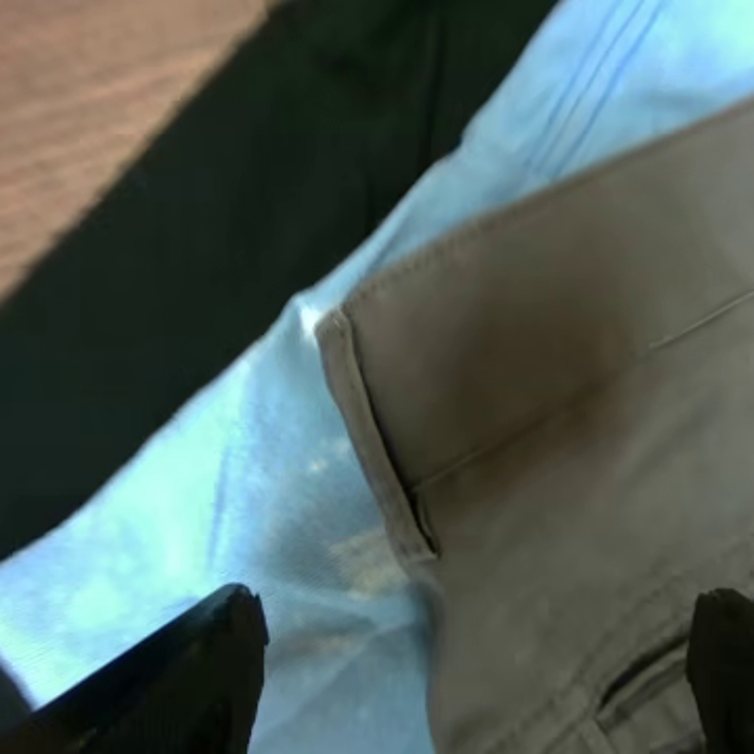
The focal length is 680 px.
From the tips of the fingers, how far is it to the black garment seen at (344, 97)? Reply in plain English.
Right now, the black garment seen at (344, 97) is 11.1cm from the gripper tips.
